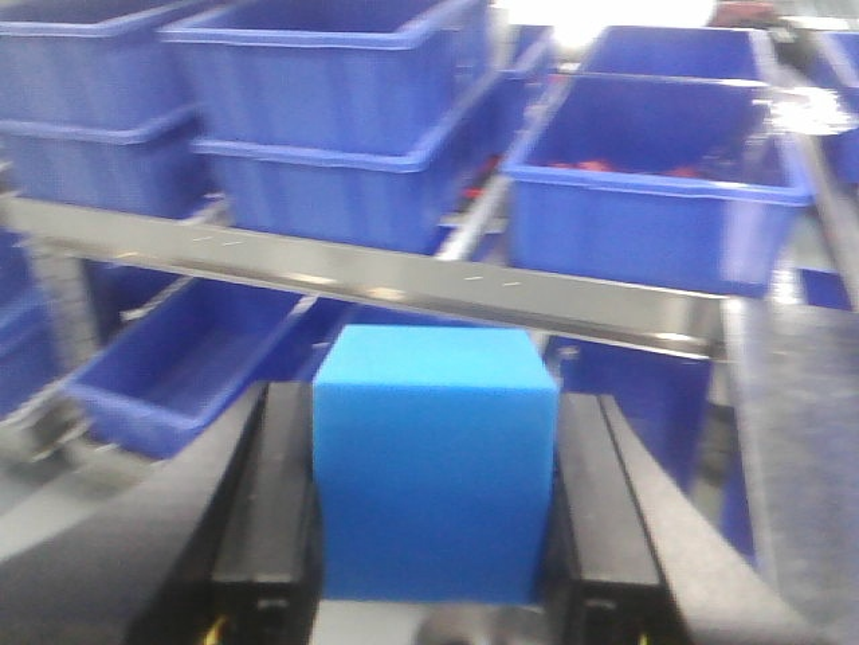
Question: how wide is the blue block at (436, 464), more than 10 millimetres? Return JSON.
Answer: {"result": true}

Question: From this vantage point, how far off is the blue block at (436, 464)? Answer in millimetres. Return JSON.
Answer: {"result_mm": 95}

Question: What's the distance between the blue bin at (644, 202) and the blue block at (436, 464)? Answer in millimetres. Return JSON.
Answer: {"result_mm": 781}

